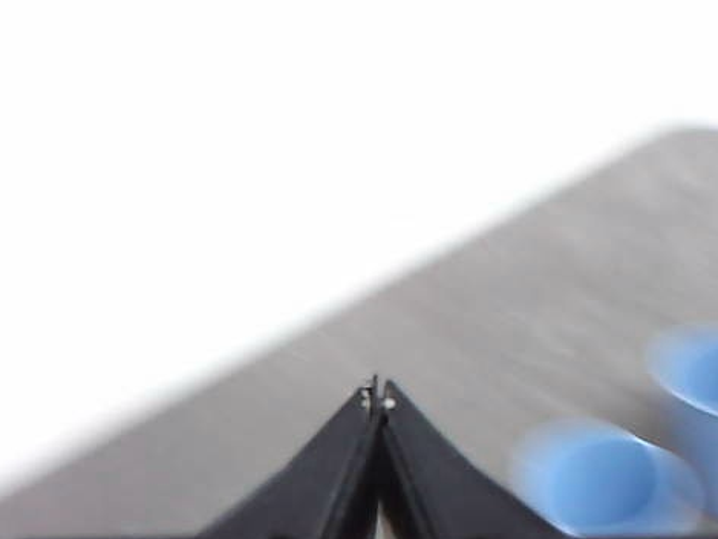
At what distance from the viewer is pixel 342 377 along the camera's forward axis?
28.62 inches

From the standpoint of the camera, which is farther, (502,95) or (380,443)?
(502,95)

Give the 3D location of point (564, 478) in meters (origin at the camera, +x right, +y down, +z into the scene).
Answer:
(0.129, 0.131, 0.436)

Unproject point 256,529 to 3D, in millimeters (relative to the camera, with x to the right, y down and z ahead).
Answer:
(-12, 30, 80)

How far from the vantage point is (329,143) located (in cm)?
80.2

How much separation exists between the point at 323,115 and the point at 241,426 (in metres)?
0.352

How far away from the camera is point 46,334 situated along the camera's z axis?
702 mm

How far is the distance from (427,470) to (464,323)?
26.52 inches

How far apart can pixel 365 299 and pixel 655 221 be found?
0.375m

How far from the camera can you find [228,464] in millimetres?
648

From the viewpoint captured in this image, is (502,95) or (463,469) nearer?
(463,469)

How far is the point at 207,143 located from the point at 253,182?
0.069 m

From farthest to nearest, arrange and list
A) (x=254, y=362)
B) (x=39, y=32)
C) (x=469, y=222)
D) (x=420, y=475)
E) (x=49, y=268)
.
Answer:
1. (x=469, y=222)
2. (x=254, y=362)
3. (x=49, y=268)
4. (x=39, y=32)
5. (x=420, y=475)

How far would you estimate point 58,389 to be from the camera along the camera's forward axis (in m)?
0.724

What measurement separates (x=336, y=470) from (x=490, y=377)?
0.592 metres

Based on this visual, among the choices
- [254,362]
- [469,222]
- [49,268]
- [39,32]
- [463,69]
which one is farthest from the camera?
[469,222]

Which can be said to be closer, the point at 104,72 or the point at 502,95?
the point at 104,72

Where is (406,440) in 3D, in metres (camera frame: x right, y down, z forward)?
(0.007, 0.026, 0.104)

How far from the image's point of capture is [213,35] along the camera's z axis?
27.41 inches

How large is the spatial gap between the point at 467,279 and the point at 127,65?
444mm

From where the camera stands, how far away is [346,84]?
0.791 metres

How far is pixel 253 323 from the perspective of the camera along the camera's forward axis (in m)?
0.820

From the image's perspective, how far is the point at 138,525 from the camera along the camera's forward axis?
1.988 feet
